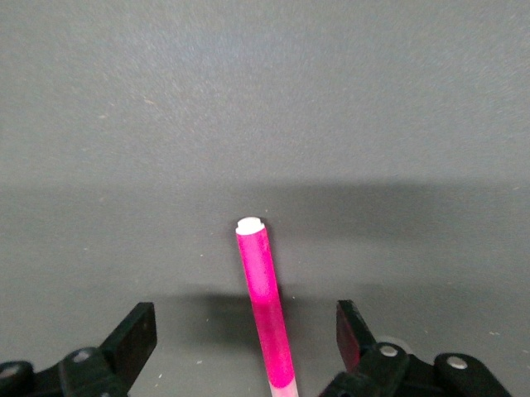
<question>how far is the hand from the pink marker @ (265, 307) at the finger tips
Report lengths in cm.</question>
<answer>Around 1.2 cm, I'd say.</answer>
